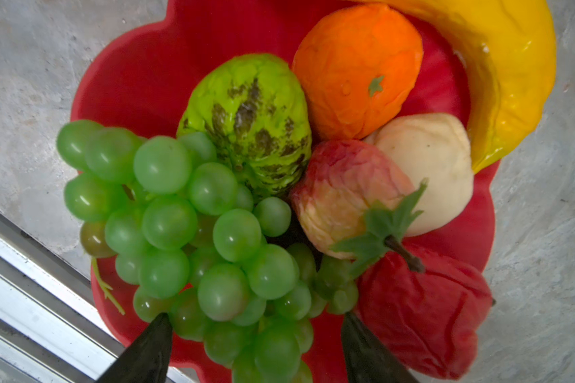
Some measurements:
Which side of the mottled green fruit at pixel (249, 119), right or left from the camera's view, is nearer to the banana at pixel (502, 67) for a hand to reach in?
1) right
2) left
1
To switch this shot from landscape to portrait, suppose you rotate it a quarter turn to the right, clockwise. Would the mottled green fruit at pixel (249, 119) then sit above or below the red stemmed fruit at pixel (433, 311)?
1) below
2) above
2
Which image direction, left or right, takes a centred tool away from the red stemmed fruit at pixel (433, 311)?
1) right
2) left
2
